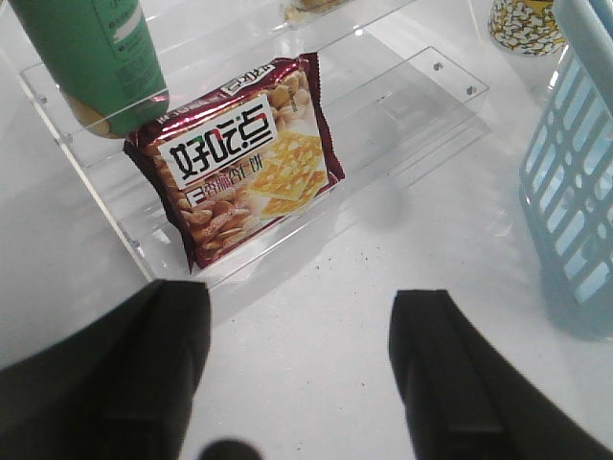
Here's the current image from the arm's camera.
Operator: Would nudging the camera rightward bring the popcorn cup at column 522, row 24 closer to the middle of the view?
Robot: yes
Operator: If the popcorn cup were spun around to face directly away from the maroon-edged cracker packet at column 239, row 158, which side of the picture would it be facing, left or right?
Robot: right
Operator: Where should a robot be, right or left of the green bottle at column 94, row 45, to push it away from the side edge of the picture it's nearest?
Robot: left
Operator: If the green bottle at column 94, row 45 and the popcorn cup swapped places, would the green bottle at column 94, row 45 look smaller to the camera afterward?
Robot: yes
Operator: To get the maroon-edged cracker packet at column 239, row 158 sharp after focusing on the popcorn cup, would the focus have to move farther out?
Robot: no
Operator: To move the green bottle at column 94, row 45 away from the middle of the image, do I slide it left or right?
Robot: left
